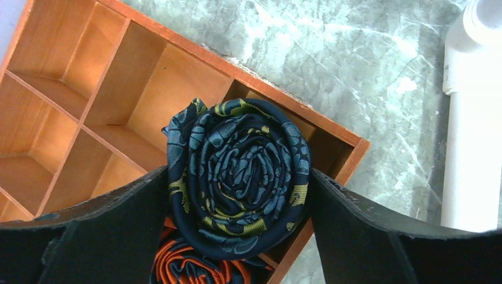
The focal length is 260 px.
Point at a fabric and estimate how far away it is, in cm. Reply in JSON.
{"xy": [239, 152], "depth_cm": 12.3}
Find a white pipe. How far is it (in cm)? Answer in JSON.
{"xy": [473, 47], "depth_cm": 13.5}
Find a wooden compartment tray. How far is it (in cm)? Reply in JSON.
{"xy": [103, 141], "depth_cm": 17.8}
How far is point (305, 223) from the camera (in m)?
0.146
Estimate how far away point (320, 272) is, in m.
0.194
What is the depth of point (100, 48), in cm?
22.8
